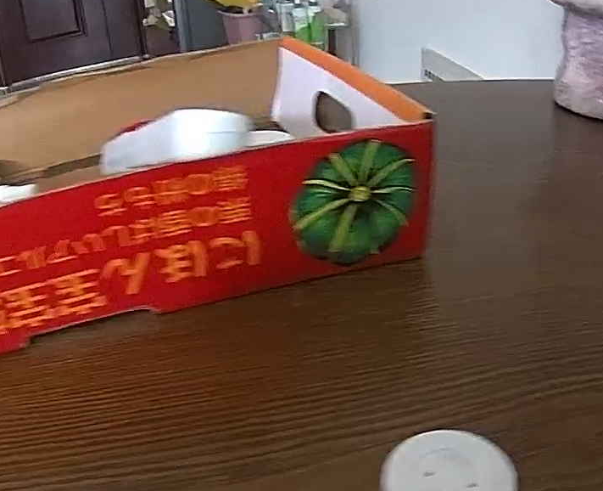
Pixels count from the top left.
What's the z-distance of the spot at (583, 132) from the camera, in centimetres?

47.4 centimetres

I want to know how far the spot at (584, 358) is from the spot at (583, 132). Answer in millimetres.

297 millimetres

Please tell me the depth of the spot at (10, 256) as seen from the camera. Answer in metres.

0.235 metres

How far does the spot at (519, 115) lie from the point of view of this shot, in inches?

19.9 inches

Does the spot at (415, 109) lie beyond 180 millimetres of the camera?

yep

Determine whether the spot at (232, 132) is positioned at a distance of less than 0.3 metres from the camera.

yep

